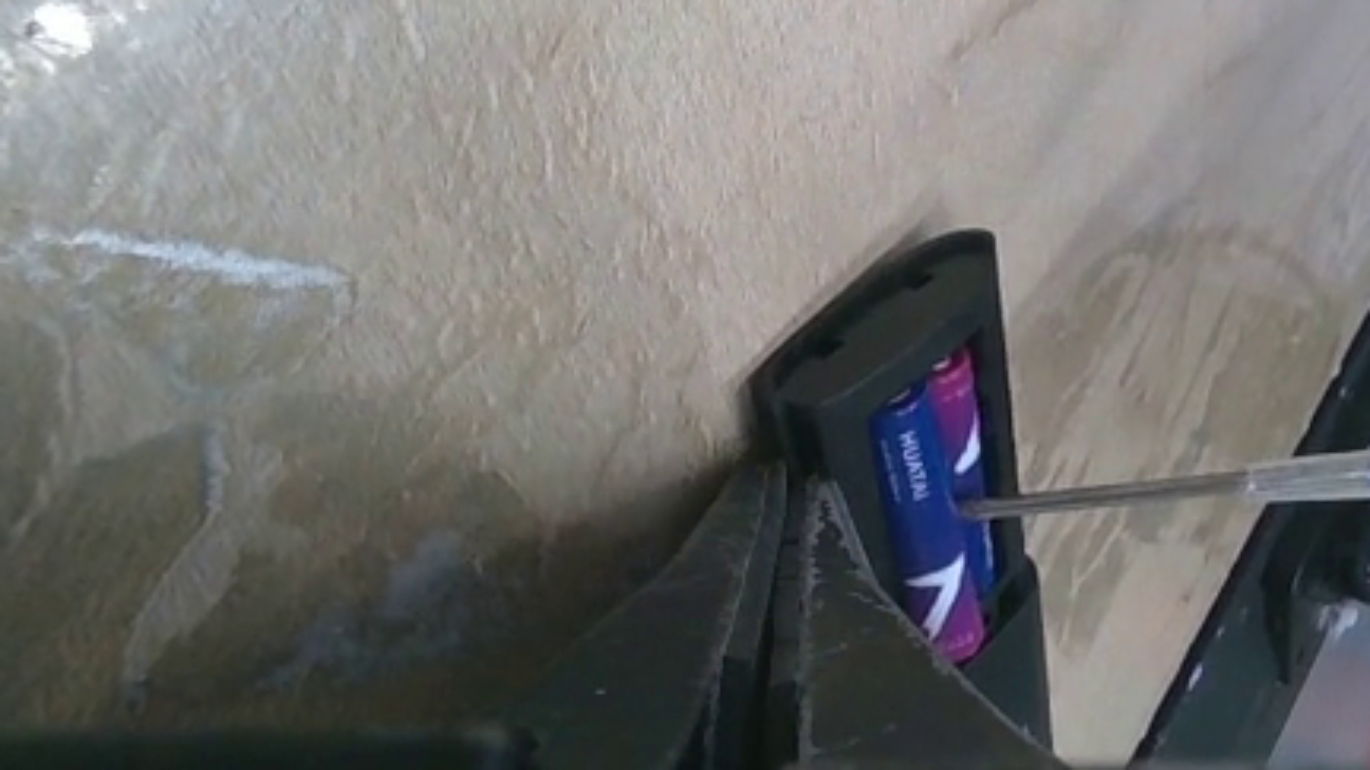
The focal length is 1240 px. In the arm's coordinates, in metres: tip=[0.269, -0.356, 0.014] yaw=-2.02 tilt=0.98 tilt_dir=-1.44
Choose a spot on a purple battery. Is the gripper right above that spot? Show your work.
Purple battery: at (930, 533)
Spot straight below the gripper: (752, 488)
Error right in the image ≈ 0.018 m
Error up in the image ≈ -0.010 m
Image right, in the arm's axes = (cos(yaw), sin(yaw)) = (cos(-2.02), sin(-2.02)) = (-0.434, -0.901)
Image up, in the arm's axes = (-sin(yaw), cos(yaw)) = (0.901, -0.434)
Move = error right × image right + error up × image up = 0.018 × (-0.434, -0.901) + (-0.010) × (0.901, -0.434) = (-0.017, -0.012) m
Goal = tip + move = (0.269, -0.356) + (-0.017, -0.012) = (0.252, -0.368) m
Distance to move = √((-0.017)² + (-0.012)²) = 0.021 m
Lined up (within 0.02 m)? 0.021 ≥ 0.02, so no
